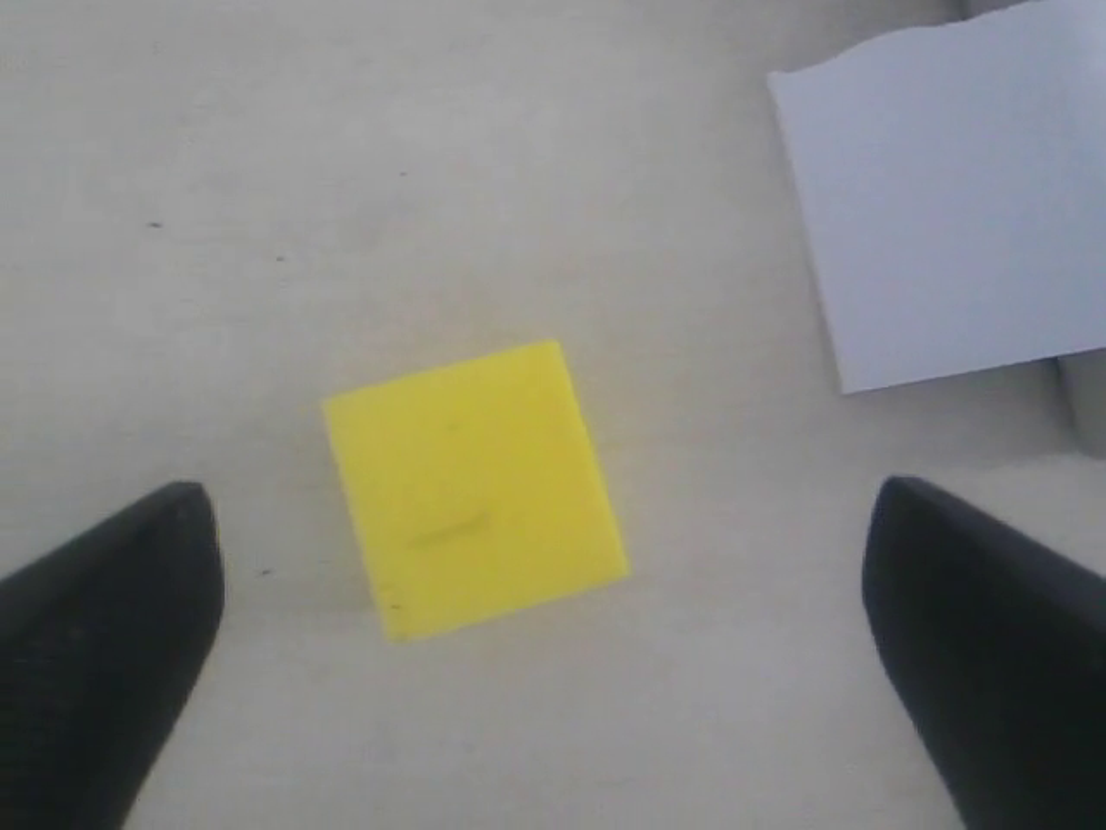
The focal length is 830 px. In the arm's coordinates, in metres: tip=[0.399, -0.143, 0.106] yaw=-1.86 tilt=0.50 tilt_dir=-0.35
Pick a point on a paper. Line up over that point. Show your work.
Paper: pixel (946, 146)
Where the gripper would land: (519, 544)
Gap right in the image ≈ 0.126 m
Gap up in the image ≈ 0.118 m
Image right, in the arm's axes = (cos(yaw), sin(yaw)) = (cos(-1.86), sin(-1.86)) = (-0.285, -0.958)
Image up, in the arm's axes = (-sin(yaw), cos(yaw)) = (0.958, -0.285)
Move = gap right × image right + gap up × image up = 0.126 × (-0.285, -0.958) + 0.118 × (0.958, -0.285) = (0.077, -0.154) m
New position = tip + move = (0.399, -0.143) + (0.077, -0.154) = (0.476, -0.297) m
Length of the move = √(0.077² + (-0.154)²) = 0.172 m
Lined up before the move (within 0.02 m)? 0.172 ≥ 0.02, so no
